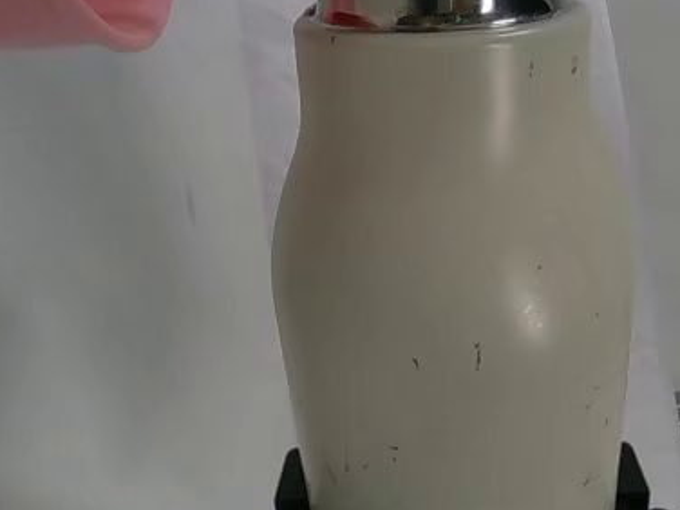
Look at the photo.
**Question:** In this picture, how far from the camera is the spot at (85, 358)?
**Answer:** 26.0 centimeters.

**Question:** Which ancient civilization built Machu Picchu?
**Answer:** Machu Picchu was built by the Inca in the 15th century.

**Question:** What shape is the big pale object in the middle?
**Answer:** Rounded, with a narrower neck

**Question:** depth from camera for the spot at (339, 340)
**Answer:** 12.7 centimeters.

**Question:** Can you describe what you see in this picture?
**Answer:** A cream or light grey bottle-like object with a shiny metallic band at its top stands in front of a pale background. Its surface has several small dark marks, and two dark gripper tips sit on either side of its lower part. Something pink pokes in at the upper left corner.

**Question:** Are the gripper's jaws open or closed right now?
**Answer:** Open, with the jaws apart

**Question:** Distance of the spot at (160, 84) from camera < 16 centimeters?
**Answer:** No.

**Question:** How far back from the lens is the thermos at (456, 333)?
**Answer:** 11.7 centimeters.

